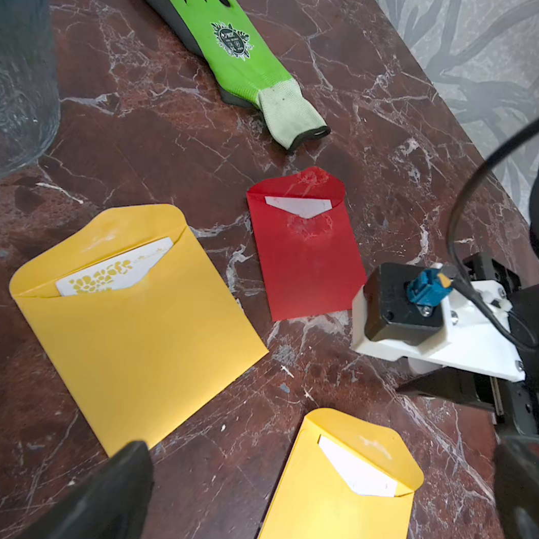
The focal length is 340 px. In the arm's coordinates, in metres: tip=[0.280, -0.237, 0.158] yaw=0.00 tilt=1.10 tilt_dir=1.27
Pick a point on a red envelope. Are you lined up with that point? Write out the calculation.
Red envelope: pixel (307, 254)
Spot straight below the gripper: (197, 473)
Gap right in the image ≈ 0.065 m
Gap up in the image ≈ 0.161 m
Image right, in the arm's axes = (cos(yaw), sin(yaw)) = (cos(0.00), sin(0.00)) = (1.000, 0.000)
Image up, in the arm's axes = (-sin(yaw), cos(yaw)) = (0.000, 1.000)
Move = gap right × image right + gap up × image up = 0.065 × (1.000, 0.000) + 0.161 × (0.000, 1.000) = (0.065, 0.161) m
Target = tip + move = (0.280, -0.237) + (0.065, 0.161) = (0.345, -0.076) m
Length of the move = √(0.065² + 0.161²) = 0.174 m
Lined up (within 0.02 m)? 0.174 ≥ 0.02, so no
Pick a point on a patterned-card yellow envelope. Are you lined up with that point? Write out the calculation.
Patterned-card yellow envelope: pixel (137, 329)
Spot straight below the gripper: (197, 473)
Gap right in the image ≈ -0.052 m
Gap up in the image ≈ 0.073 m
Image right, in the arm's axes = (cos(yaw), sin(yaw)) = (cos(0.00), sin(0.00)) = (1.000, 0.000)
Image up, in the arm's axes = (-sin(yaw), cos(yaw)) = (0.000, 1.000)
Move = gap right × image right + gap up × image up = -0.052 × (1.000, 0.000) + 0.073 × (0.000, 1.000) = (-0.052, 0.073) m
Target = tip + move = (0.280, -0.237) + (-0.052, 0.073) = (0.228, -0.164) m
Length of the move = √((-0.052)² + 0.073²) = 0.090 m
Lined up (within 0.02 m)? 0.090 ≥ 0.02, so no
